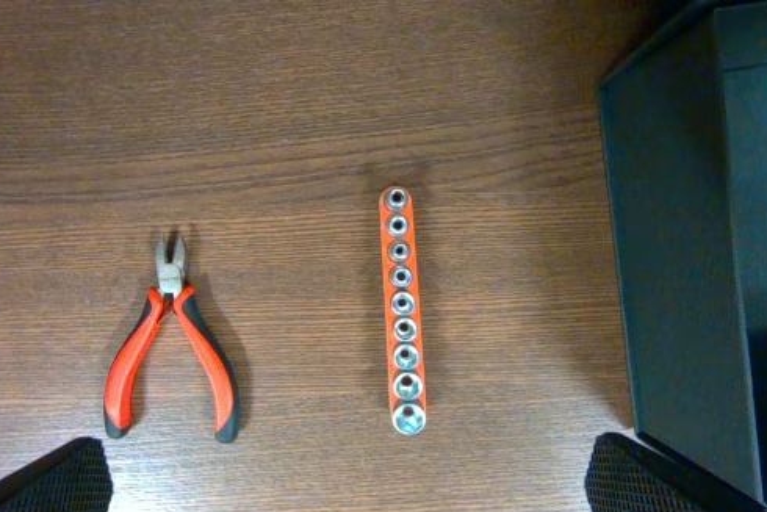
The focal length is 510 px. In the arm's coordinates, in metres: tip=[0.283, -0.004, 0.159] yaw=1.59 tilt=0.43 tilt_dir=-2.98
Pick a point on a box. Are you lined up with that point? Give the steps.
Box: pixel (734, 406)
Going straight down, the gripper lands at: (371, 338)
Gap right in the image ≈ 0.137 m
Gap up in the image ≈ -0.014 m
Image right, in the arm's axes = (cos(yaw), sin(yaw)) = (cos(1.59), sin(1.59)) = (-0.019, 1.000)
Image up, in the arm's axes = (-sin(yaw), cos(yaw)) = (-1.000, -0.019)
Move = gap right * image right + gap up * image up = 0.137 * (-0.019, 1.000) + (-0.014) * (-1.000, -0.019) = (0.011, 0.137) m
Goal = tip + move = (0.283, -0.004) + (0.011, 0.137) = (0.294, 0.133) m
Length of the move = sqrt(0.011^2 + 0.137^2) = 0.137 m
Lined up (within 0.02 m)? 0.137 >= 0.02, so no
